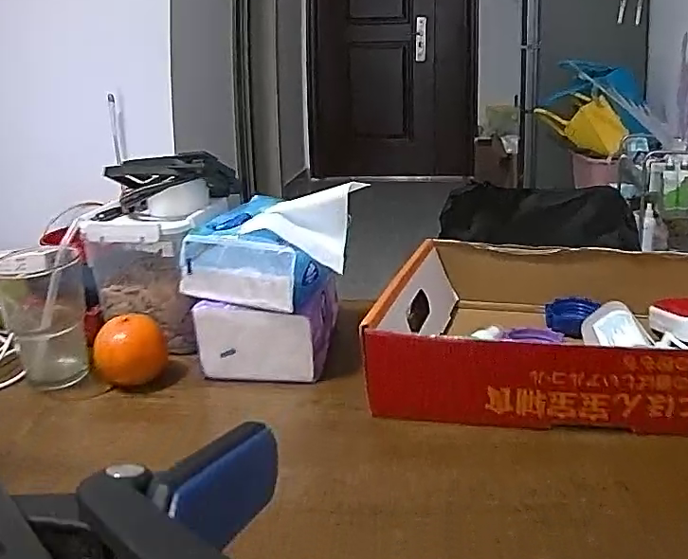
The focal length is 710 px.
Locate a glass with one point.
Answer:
(38,318)

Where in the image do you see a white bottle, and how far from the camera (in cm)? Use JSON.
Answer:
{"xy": [618, 329], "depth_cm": 47.9}

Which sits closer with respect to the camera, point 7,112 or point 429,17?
point 7,112

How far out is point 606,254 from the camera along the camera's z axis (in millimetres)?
647

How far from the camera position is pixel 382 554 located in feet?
1.24

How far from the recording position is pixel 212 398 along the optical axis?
565 millimetres

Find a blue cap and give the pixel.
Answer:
(571, 311)

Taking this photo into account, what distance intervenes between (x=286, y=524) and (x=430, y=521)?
8.6cm

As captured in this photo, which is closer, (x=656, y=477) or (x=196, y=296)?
(x=656, y=477)

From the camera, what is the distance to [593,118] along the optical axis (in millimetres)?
2595

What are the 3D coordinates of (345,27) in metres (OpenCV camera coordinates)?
(-0.037, -1.729, 4.717)

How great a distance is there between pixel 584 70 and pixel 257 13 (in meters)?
2.19

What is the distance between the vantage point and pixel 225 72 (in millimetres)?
3446

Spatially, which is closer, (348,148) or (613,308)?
(613,308)

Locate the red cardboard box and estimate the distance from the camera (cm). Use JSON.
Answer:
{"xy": [592, 398], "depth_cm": 46.1}

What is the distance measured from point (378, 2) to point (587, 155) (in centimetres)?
250.0

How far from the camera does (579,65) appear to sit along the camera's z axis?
2629 millimetres

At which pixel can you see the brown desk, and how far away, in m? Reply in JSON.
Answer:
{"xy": [508, 503], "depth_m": 0.409}

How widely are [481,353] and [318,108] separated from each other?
4.63m

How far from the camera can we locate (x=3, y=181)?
2.99 metres

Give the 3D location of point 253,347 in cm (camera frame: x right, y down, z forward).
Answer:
(-7.5, 5.5, 57.5)

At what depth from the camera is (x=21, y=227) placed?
3054 millimetres
